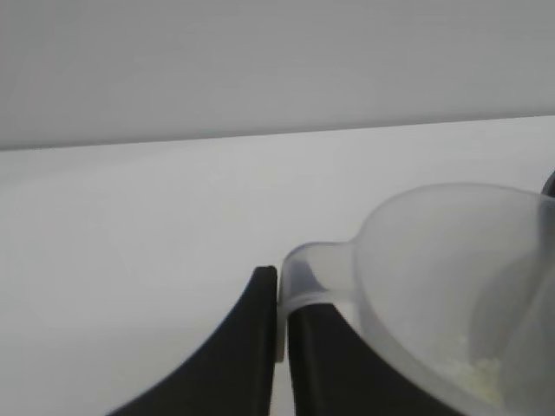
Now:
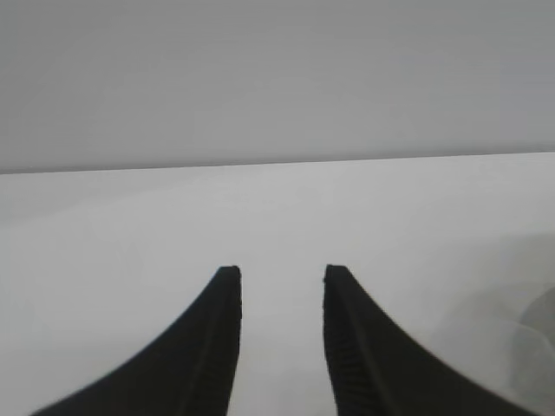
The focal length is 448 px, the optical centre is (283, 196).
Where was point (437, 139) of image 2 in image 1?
[407, 109]
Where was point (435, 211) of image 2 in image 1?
[400, 184]
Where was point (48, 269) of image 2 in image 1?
out of view
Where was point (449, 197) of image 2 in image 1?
[417, 169]
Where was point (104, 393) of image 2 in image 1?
on the gripper
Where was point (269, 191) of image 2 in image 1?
[223, 168]
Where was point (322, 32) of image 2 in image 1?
out of view
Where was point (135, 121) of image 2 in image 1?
[79, 98]
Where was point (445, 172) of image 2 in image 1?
[414, 144]
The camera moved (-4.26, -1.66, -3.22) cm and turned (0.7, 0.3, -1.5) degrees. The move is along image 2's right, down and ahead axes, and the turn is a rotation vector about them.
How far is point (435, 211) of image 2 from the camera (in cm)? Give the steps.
In image 1: (400, 184)
Lens distortion: small
With the camera's turn undone = (400, 184) rotated by (-0.7, -0.3, 1.5) degrees = (398, 193)
Shift in x = 398 - 435 = -37 px
Pixels from centre = 398 - 283 = 115 px
Depth = (focal length * move right - pixels from centre * move ahead) / shift = (448 * (-4.26) - 115 * (-3.22)) / (-37) = (-1908.48 - (-370.3)) / (-37) = -1538.18 / (-37) = 41.6 cm
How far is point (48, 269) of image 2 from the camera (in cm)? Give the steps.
In image 1: out of view, so can't triangulate
Depth ~ 35.4 cm
